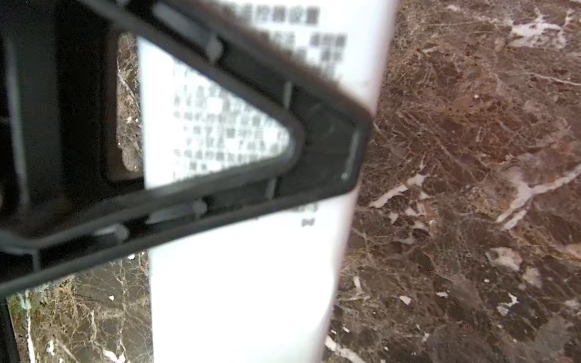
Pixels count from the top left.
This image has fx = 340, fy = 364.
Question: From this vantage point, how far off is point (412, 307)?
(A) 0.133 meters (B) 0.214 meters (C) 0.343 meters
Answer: B

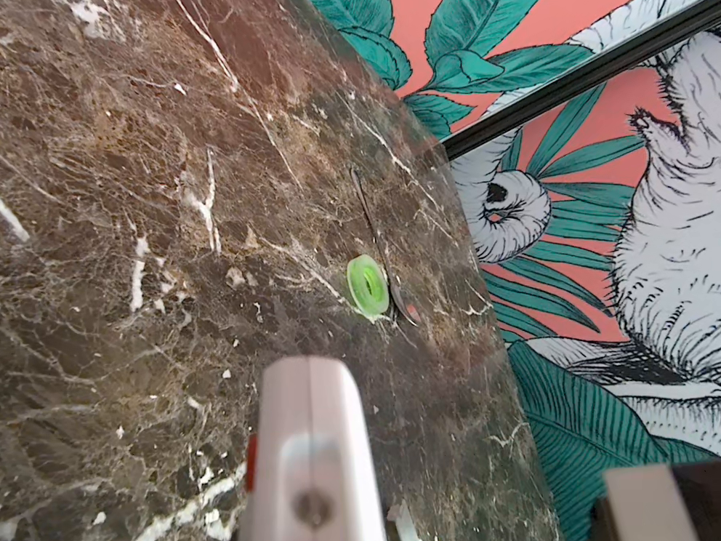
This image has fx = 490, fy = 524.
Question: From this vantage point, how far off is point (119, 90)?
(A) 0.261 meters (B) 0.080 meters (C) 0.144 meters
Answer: A

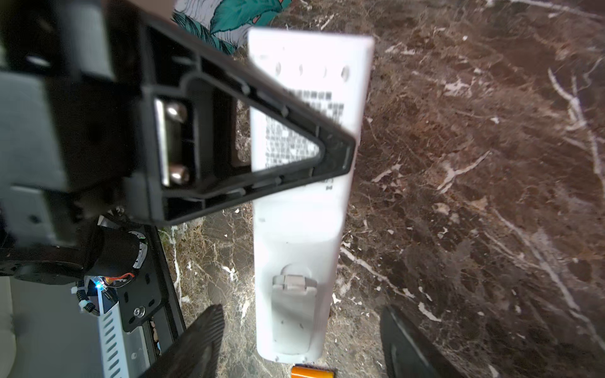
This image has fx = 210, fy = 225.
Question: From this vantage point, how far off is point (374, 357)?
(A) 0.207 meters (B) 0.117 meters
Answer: A

